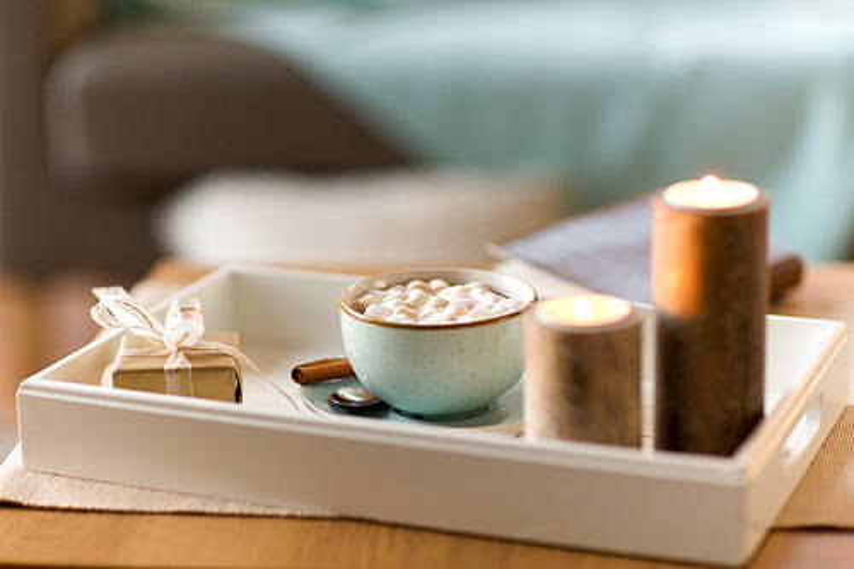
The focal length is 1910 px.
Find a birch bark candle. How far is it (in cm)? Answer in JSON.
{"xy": [709, 313], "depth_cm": 103.8}
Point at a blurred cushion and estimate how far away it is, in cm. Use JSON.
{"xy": [352, 216], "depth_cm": 232.9}
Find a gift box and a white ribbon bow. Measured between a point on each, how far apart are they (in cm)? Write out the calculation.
Gift box: at (178, 381), depth: about 115.3 cm
White ribbon bow: at (164, 334), depth: about 118.0 cm
Gap in the image plane: about 3.1 cm
Depth gap = 118.0 - 115.3 = 2.7 cm
Straight-line distance = sqrt(gap in the image plane^2 + depth gap^2) = sqrt(3.1^2 + 2.7^2) = 4.1 cm
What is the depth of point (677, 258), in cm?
104.1
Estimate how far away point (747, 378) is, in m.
1.055
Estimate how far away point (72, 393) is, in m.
1.131
